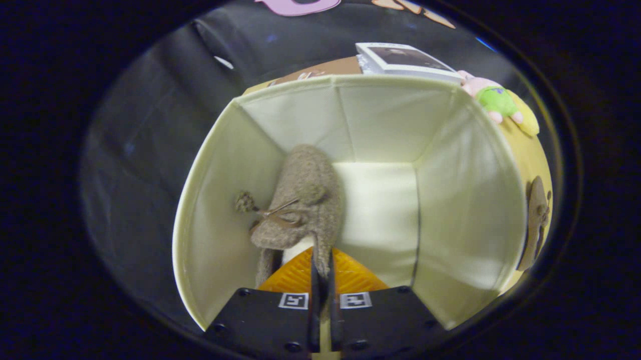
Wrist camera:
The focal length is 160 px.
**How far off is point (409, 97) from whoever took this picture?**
10cm

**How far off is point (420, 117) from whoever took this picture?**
12cm

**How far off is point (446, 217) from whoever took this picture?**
12cm

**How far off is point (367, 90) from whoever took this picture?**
10cm

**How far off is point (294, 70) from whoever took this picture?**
54cm

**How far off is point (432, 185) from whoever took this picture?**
16cm

